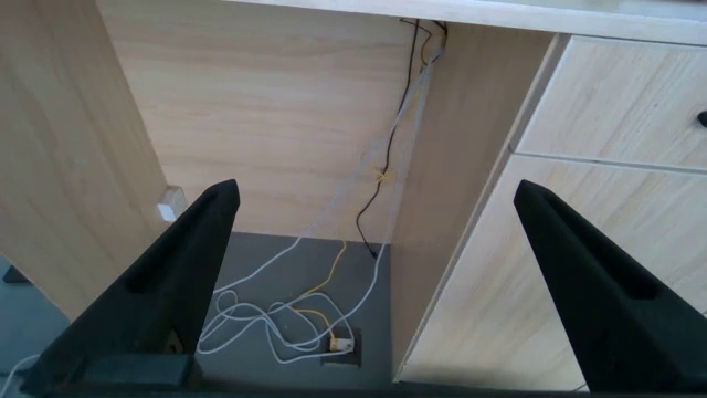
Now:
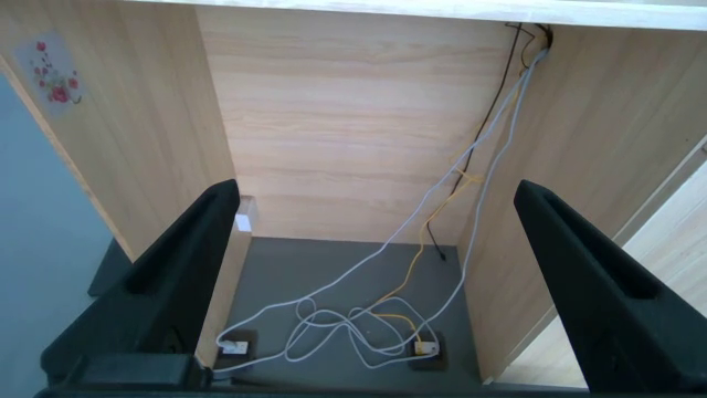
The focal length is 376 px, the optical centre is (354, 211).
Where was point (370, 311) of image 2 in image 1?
[291, 306]
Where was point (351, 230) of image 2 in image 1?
[283, 225]
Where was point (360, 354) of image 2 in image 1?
[273, 348]
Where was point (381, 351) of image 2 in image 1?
[295, 346]
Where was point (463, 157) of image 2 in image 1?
[378, 153]
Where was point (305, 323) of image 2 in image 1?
[223, 316]
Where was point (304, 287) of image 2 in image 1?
[228, 280]
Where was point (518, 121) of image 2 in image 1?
[424, 118]
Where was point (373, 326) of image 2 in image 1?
[292, 321]
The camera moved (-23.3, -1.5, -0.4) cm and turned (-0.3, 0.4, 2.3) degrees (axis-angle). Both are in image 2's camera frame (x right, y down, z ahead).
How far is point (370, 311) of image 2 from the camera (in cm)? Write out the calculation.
In image 1: (291, 306)
Lens distortion: small
Corrected for the turn = (291, 306) rotated by (0.3, -0.4, -2.3) degrees = (292, 307)
Shift in x = 292 − 370 = -78 px
Pixels from centre = 292 − 354 = -62 px
Depth = (focal length × move right − pixels from centre × move ahead) / shift = (376 × (-23.3) − (-62) × (-0.4)) / (-78) = (-8760.8 − 24.8) / (-78) = -8785.6 / (-78) = 112.6 cm
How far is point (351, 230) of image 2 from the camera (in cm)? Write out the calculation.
In image 1: (283, 225)
Lens distortion: small
Corrected for the turn = (283, 225) rotated by (0.3, -0.4, -2.3) degrees = (281, 226)
Shift in x = 281 − 351 = -70 px
Pixels from centre = 281 − 354 = -73 px
Depth = (focal length × move right − pixels from centre × move ahead) / shift = (376 × (-23.3) − (-73) × (-0.4)) / (-70) = (-8760.8 − 29.2) / (-70) = -8790 / (-70) = 125.6 cm
